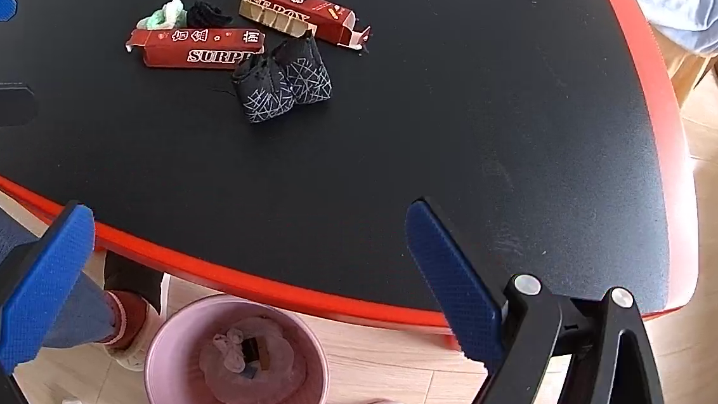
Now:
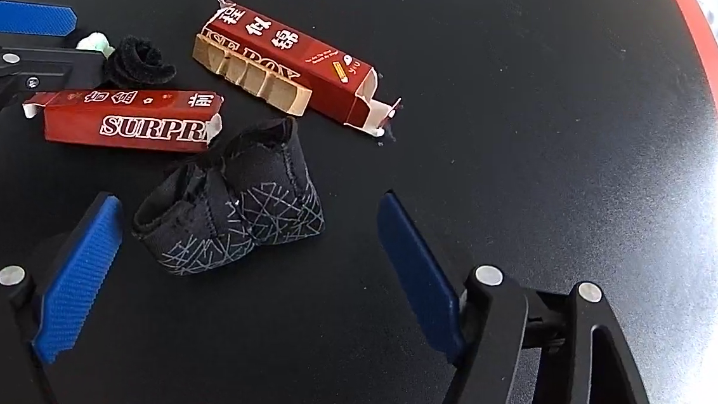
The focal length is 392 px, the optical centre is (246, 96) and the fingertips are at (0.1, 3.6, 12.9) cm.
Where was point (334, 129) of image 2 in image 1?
[331, 47]
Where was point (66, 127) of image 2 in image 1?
[163, 57]
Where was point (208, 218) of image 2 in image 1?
[269, 80]
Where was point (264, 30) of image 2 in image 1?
out of view
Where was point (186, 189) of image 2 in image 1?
[257, 65]
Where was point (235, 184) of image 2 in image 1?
[283, 61]
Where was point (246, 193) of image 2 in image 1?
[289, 65]
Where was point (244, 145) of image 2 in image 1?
[286, 43]
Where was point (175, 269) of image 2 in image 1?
[252, 110]
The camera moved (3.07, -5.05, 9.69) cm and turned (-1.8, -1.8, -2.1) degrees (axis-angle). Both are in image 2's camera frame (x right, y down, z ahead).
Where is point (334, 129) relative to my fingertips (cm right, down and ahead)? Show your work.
Same point in image 1: (331, 47)
Lens distortion: small
Without the rotation = (331, 47) rotated by (1.8, 1.8, 2.1) degrees = (346, 37)
Parallax in y = 37 − 129 = -92 px
Pixels from centre = 37 − 96 = -59 px
Depth = (focal length × move down − pixels from centre × move ahead) ÷ parallax = (392 × (-5.05) − (-59) × 9.69) ÷ (-92) = (-1979.6 − (-571.71)) ÷ (-92) = -1407.89 ÷ (-92) = 15.3 cm
Right of the camera = (x − centre x) × depth ÷ focal length = (334 − 246) × 15.3 ÷ 392 = 3.4 cm
Down from the camera = (y − centre y) × depth ÷ focal length = (129 − 96) × 15.3 ÷ 392 = 1.3 cm
Offset = (right, down, depth) − fingertips = (3.4, 1.3, 15.3) − (0.1, 3.6, 12.9) = (3.3, -2.3, 2.4) cm
Would closing now pinch that exact spot? no
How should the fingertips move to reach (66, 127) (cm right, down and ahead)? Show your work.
Same point in image 1: (163, 57)
Lens distortion: too large to triangulate
Depth ≈ 15.7 cm
Right of the camera ≈ -7.9 cm
Down from the camera ≈ 1.4 cm
Offset = (right, down, depth) − fingertips = (-7.9, 1.4, 15.7) − (0.1, 3.6, 12.9) = (-8.0, -2.2, 2.8) cm
Would closing now pinch that exact spot? no
